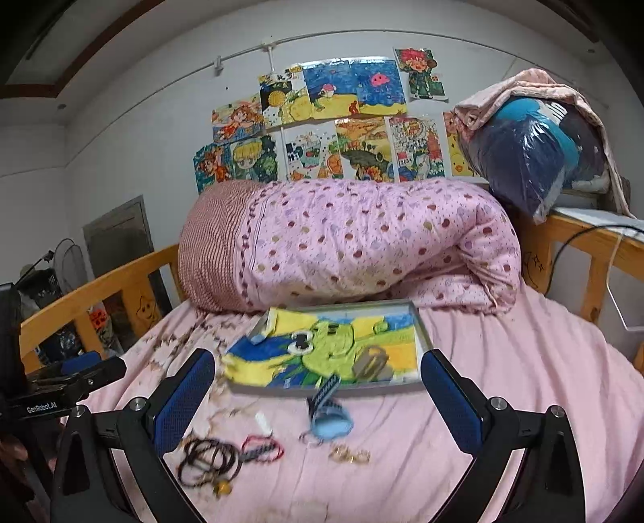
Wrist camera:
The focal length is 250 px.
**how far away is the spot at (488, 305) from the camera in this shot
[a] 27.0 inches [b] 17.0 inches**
b

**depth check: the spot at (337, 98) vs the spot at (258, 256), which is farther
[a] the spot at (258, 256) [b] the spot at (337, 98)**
b

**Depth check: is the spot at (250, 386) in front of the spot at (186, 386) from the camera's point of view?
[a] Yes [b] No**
b

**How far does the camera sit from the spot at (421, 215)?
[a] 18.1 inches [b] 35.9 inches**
a

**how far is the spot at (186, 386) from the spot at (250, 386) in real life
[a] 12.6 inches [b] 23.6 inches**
a

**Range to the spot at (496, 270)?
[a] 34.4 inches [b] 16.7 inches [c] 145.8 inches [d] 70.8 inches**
b

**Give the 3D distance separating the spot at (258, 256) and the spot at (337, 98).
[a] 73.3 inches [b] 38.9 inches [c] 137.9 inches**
b

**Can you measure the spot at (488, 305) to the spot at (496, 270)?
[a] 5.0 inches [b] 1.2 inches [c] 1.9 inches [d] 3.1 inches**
d

